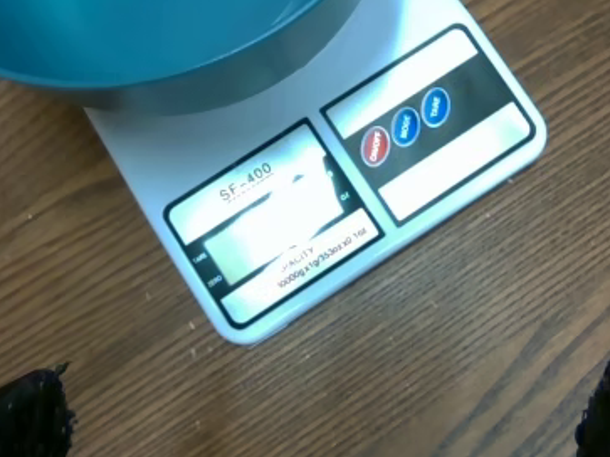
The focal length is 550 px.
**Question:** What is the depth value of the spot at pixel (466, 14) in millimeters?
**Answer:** 215 mm

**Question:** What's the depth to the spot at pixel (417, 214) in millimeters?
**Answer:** 209 mm

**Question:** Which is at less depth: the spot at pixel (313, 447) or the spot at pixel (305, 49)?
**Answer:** the spot at pixel (305, 49)

